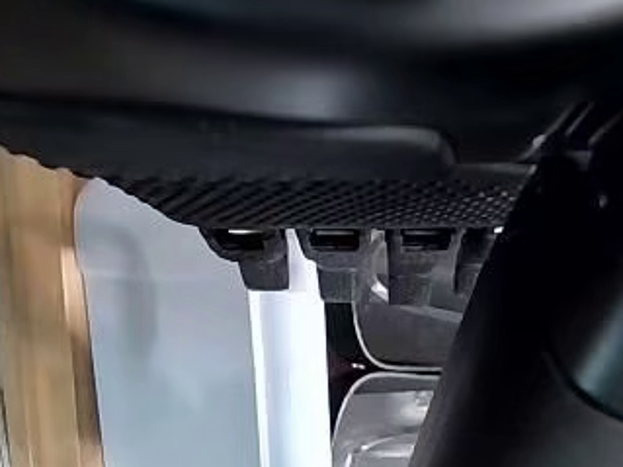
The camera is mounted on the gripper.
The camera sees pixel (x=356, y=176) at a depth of 70 mm.
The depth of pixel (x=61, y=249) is 509 mm.
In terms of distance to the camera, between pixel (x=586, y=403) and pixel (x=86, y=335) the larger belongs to pixel (x=86, y=335).
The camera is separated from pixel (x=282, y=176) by 72 mm.
